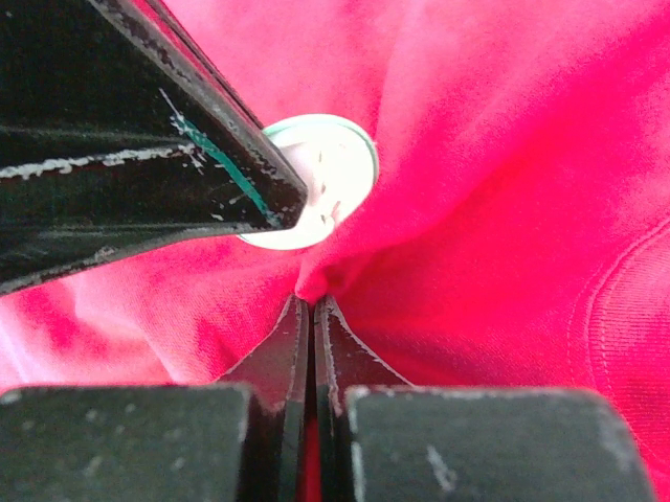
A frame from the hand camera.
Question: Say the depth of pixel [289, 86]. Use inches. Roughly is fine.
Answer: 7in

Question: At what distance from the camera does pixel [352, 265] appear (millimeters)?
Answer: 138mm

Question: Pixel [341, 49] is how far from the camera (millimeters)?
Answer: 178mm

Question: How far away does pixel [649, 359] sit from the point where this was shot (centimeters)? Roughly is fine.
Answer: 11cm

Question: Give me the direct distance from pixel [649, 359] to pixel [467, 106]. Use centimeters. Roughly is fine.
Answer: 9cm

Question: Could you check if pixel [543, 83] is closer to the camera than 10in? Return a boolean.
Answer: true

